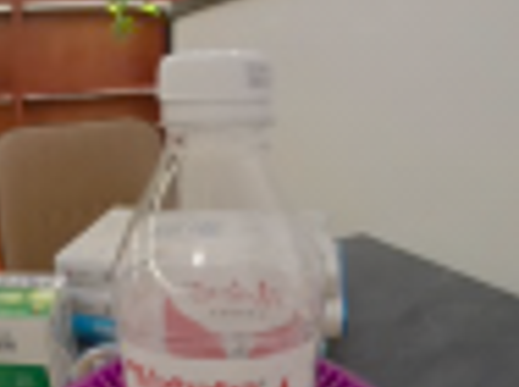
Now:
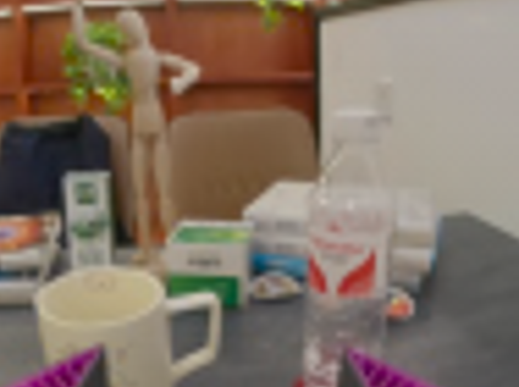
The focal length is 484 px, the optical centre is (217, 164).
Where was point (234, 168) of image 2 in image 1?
[73, 191]
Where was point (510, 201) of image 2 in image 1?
[423, 218]
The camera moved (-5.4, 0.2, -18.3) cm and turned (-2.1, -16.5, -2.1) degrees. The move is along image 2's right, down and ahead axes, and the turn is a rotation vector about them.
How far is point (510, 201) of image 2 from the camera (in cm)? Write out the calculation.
Match in image 1: (423, 218)
Lens distortion: too large to triangulate
Estimated depth ~ 64.7 cm
